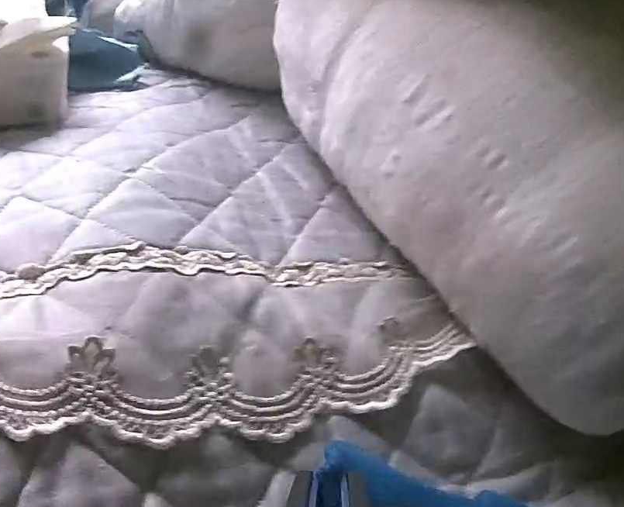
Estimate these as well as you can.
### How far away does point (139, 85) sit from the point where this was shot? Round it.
about 42 cm

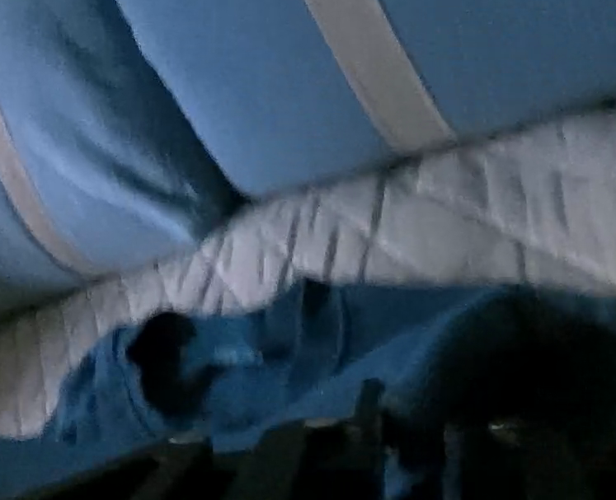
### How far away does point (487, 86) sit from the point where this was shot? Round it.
about 34 cm

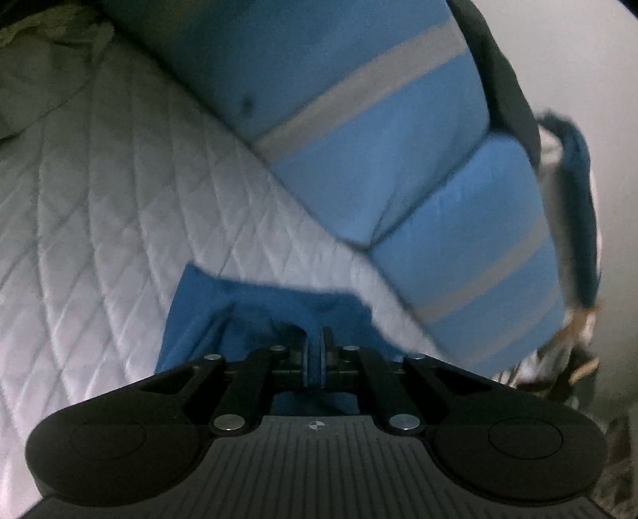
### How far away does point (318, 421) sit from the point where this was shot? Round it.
about 6 cm

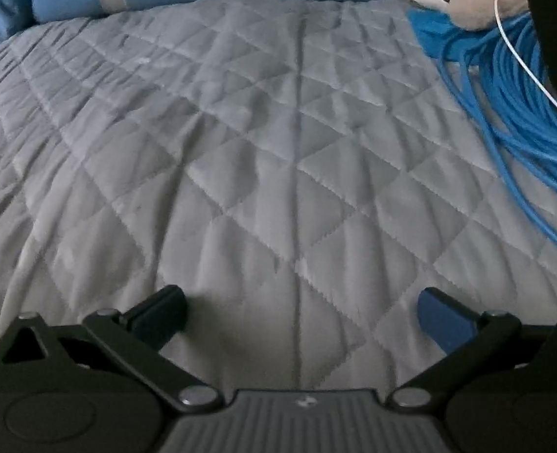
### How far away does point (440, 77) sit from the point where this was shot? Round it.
about 27 cm

